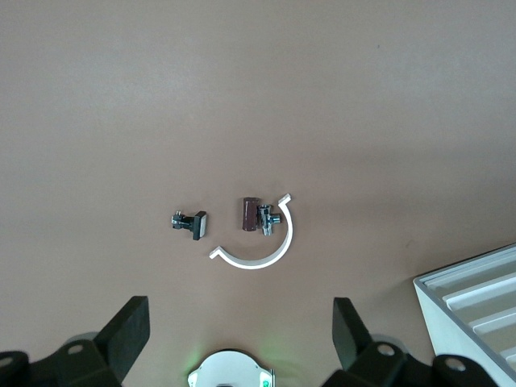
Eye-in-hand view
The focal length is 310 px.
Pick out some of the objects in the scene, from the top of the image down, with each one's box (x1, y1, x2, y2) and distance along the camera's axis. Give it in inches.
1. white curved plastic part: [210, 194, 293, 269], 24.5 in
2. dark brown cylinder: [242, 197, 260, 231], 23.0 in
3. white plastic tray: [414, 244, 516, 386], 21.9 in

